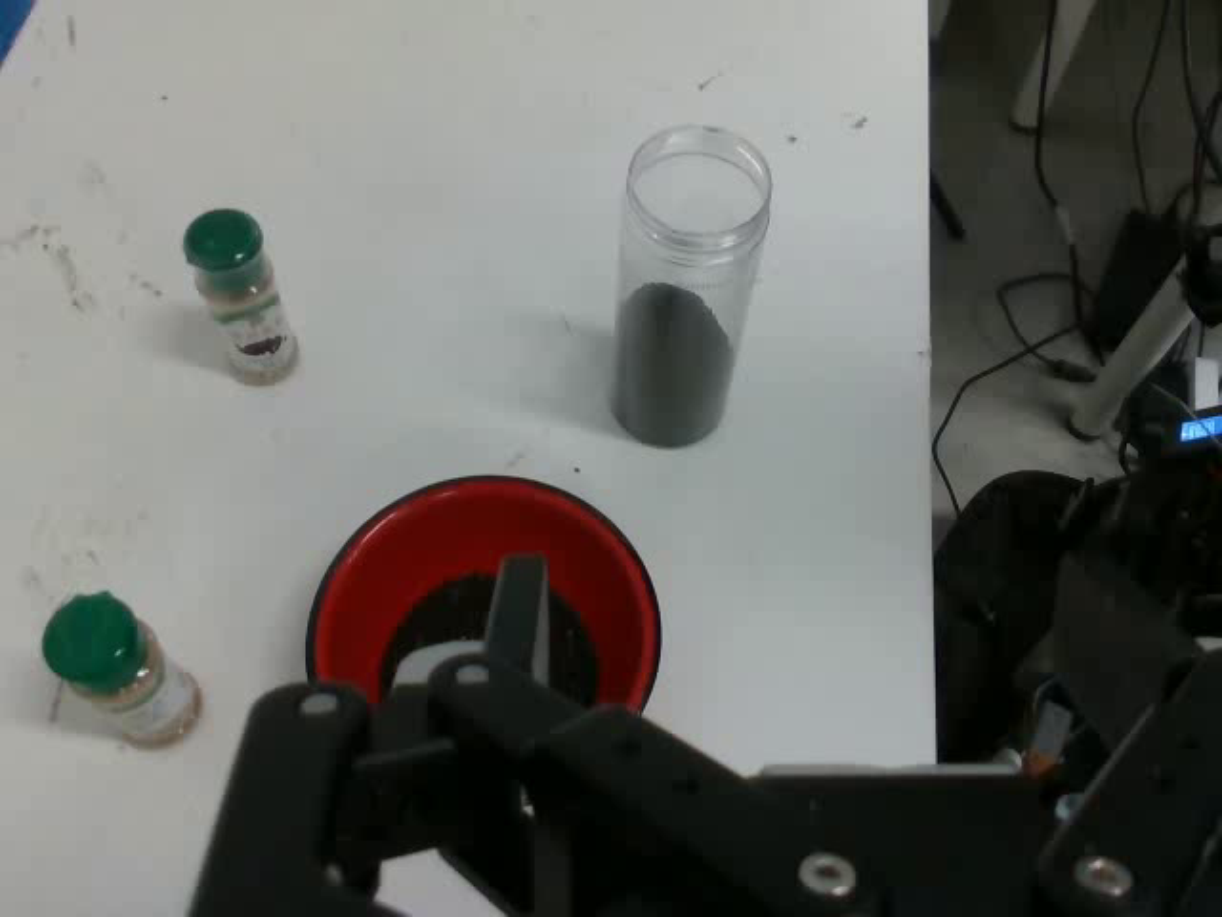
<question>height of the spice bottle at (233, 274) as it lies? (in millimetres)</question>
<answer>104 mm</answer>
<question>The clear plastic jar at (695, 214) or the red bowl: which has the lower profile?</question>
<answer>the red bowl</answer>
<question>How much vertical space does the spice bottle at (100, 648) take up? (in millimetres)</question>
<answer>112 mm</answer>
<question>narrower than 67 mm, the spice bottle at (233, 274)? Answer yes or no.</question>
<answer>yes</answer>
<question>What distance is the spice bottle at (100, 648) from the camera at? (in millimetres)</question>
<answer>452 mm</answer>
